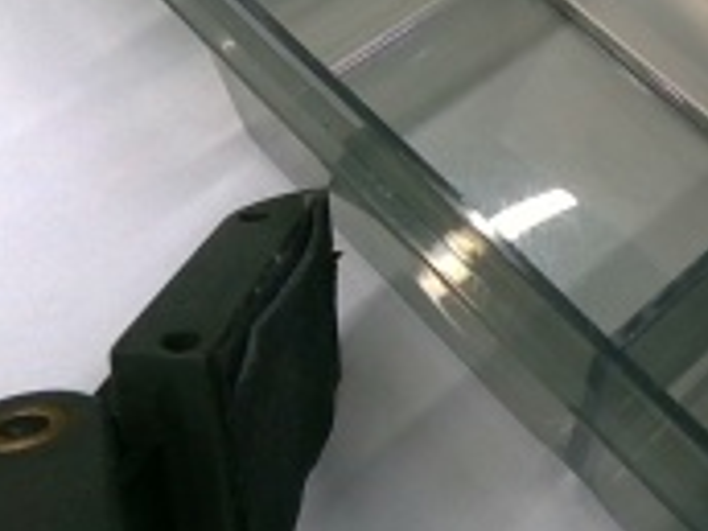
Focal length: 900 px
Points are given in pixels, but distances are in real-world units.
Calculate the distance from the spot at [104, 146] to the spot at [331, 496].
5.8 cm.
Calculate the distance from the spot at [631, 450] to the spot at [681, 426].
0.8 cm.
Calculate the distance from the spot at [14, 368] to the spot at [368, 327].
4.2 cm.
